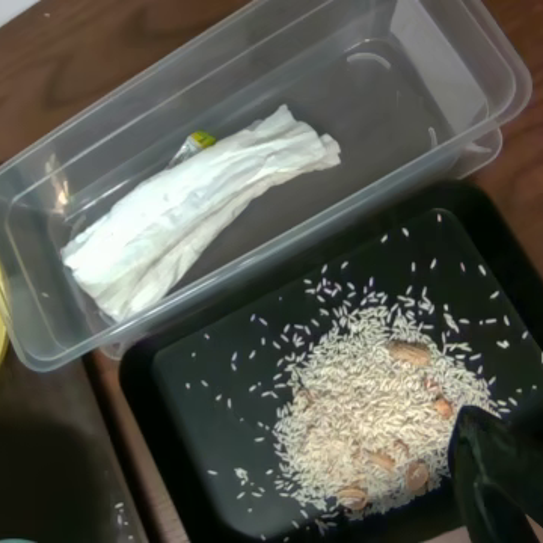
Operator: From the wrist camera, does the white napkin at (141, 246) show up left or right of the gripper?
(1) right
(2) left
Robot: 2
Operator: How far sideways must you move the gripper to be aligned with the black tray at (201, 432)? Roughly is fine.
Robot: left 2 mm
